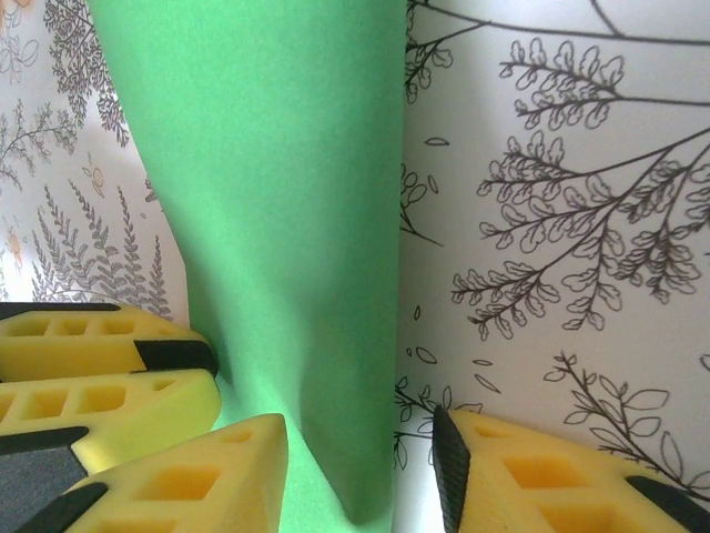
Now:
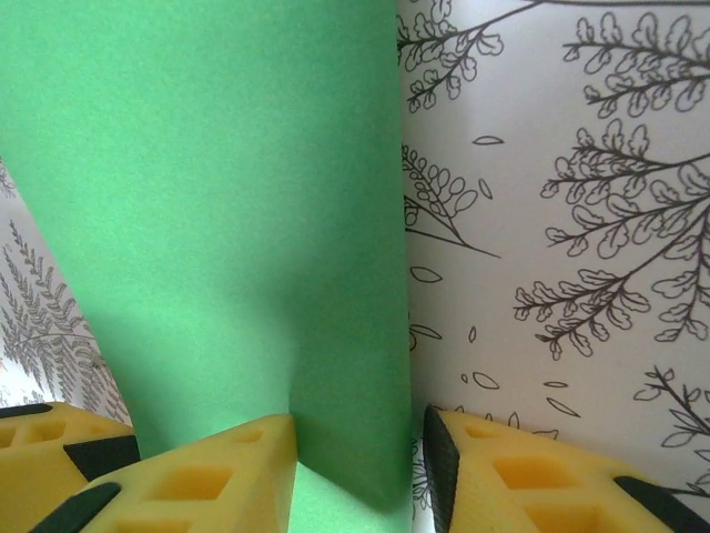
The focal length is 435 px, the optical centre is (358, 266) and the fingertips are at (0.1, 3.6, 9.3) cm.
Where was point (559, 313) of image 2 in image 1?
[487, 299]
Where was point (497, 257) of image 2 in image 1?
[440, 245]
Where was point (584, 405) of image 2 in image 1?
[504, 383]
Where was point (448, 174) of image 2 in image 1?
[404, 169]
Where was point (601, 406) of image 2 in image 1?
[518, 385]
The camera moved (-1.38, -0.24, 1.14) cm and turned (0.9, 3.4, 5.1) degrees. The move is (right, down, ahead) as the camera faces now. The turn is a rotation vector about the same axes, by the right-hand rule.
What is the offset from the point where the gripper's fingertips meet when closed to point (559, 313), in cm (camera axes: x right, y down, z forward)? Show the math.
In image 1: (487, 299)
Lens distortion: small
Corrected for the turn = (487, 299) rotated by (-0.9, -3.4, -5.1) degrees = (462, 295)
Parallax in x = 462 - 559 = -97 px
Pixels from centre = 462 - 358 = 104 px
Depth = (focal length * move right - pixels from centre * move ahead) / parallax = (435 * (-1.38) - 104 * 1.14) / (-97) = (-600.3 - 118.56) / (-97) = -718.86 / (-97) = 7.4 cm
Right of the camera = (x - centre x) * depth / focal length = (559 - 358) * 7.4 / 435 = 3.4 cm
Down from the camera = (y - centre y) * depth / focal length = (313 - 266) * 7.4 / 435 = 0.8 cm
From the fingertips = (right, down, depth) - fingertips = (3.4, 0.8, 7.4) - (0.1, 3.6, 9.3) = (3.3, -2.8, -1.9) cm
Is that point where the fingertips would close? no
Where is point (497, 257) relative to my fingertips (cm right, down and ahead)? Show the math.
In image 1: (440, 245)
Lens distortion: small
Corrected for the turn = (440, 245) rotated by (-0.9, -3.4, -5.1) degrees = (412, 246)
Parallax in x = 412 - 497 = -85 px
Pixels from centre = 412 - 358 = 54 px
Depth = (focal length * move right - pixels from centre * move ahead) / parallax = (435 * (-1.38) - 54 * 1.14) / (-85) = (-600.3 - 61.56) / (-85) = -661.86 / (-85) = 7.8 cm
Right of the camera = (x - centre x) * depth / focal length = (497 - 358) * 7.8 / 435 = 2.5 cm
Down from the camera = (y - centre y) * depth / focal length = (257 - 266) * 7.8 / 435 = -0.2 cm
From the fingertips = (right, down, depth) - fingertips = (2.5, -0.2, 7.8) - (0.1, 3.6, 9.3) = (2.4, -3.8, -1.5) cm
Is that point where the fingertips would close? no
